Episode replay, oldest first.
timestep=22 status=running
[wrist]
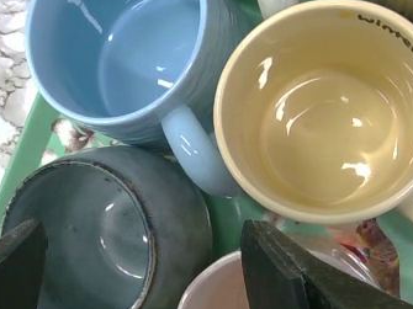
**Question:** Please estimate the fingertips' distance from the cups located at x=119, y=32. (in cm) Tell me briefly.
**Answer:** roughly 17.6 cm

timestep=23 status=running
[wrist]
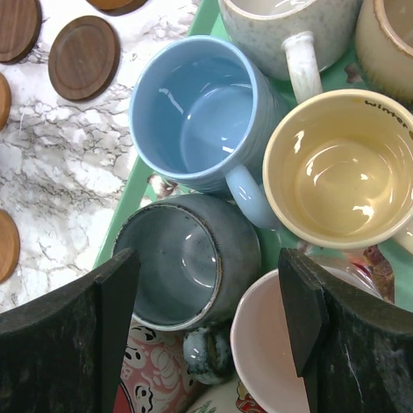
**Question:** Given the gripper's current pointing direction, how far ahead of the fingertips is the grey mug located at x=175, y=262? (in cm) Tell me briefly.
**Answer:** 7.2 cm in the pointing direction.

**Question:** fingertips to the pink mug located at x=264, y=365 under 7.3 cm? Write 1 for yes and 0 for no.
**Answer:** 0

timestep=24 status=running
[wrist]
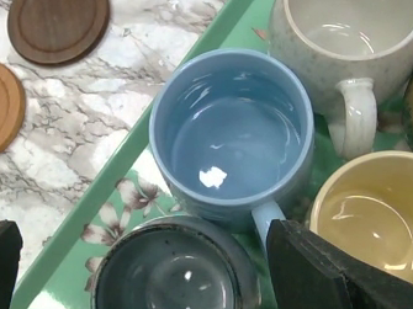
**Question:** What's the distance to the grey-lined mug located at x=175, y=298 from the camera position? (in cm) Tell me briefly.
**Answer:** Depth: 32.9 cm.

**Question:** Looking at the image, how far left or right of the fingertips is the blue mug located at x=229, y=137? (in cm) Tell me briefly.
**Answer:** Close to 5.6 cm right.

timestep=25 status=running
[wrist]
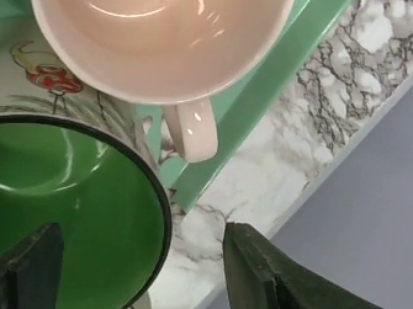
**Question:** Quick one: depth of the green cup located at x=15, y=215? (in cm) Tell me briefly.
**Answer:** 23.1 cm.

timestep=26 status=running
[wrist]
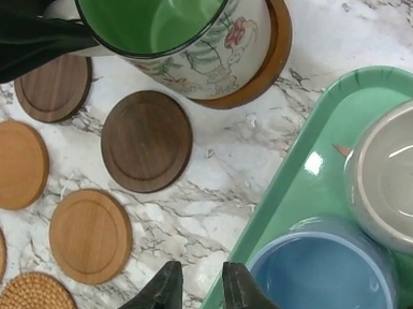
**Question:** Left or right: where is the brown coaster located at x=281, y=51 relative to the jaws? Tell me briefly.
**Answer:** Right!

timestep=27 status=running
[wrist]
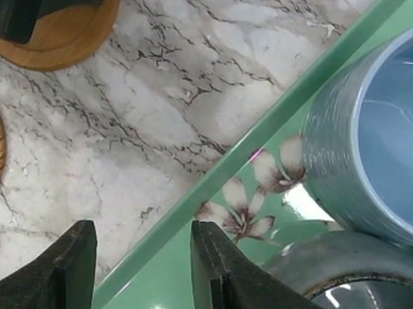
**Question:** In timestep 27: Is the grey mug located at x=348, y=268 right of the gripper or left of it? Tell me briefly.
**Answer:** Right.

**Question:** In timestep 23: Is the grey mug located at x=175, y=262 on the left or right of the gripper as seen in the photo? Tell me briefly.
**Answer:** Easy: left.

